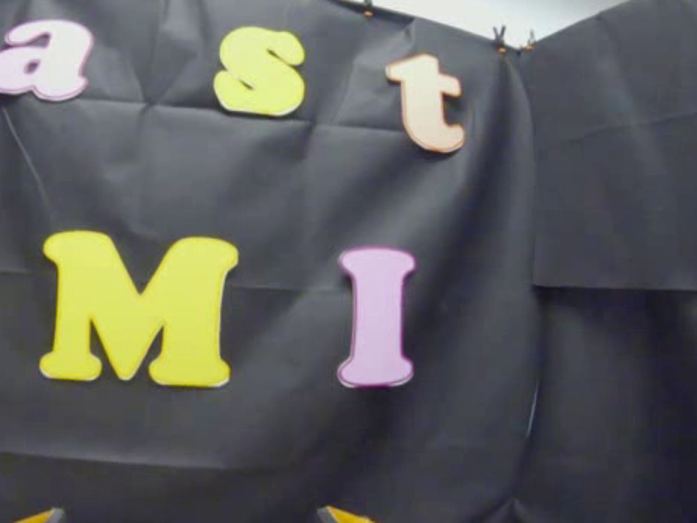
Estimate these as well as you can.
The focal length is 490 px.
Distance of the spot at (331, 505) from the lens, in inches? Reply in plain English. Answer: Relative to the camera, the spot at (331, 505) sits at a depth of 34.1 in.
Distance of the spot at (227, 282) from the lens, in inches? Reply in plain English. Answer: Relative to the camera, the spot at (227, 282) sits at a depth of 34.2 in.
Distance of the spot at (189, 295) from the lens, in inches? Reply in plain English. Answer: Relative to the camera, the spot at (189, 295) sits at a depth of 32.9 in.
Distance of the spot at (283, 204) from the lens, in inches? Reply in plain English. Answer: Relative to the camera, the spot at (283, 204) sits at a depth of 36.9 in.
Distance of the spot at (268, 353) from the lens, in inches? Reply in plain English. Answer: Relative to the camera, the spot at (268, 353) sits at a depth of 34.3 in.
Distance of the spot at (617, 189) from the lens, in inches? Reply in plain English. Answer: Relative to the camera, the spot at (617, 189) sits at a depth of 36.8 in.
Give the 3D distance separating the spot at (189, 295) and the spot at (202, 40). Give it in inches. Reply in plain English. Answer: The vector from the spot at (189, 295) to the spot at (202, 40) has a length of 24.8 in.
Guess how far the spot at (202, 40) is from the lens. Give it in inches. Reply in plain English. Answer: Relative to the camera, the spot at (202, 40) sits at a depth of 36.4 in.
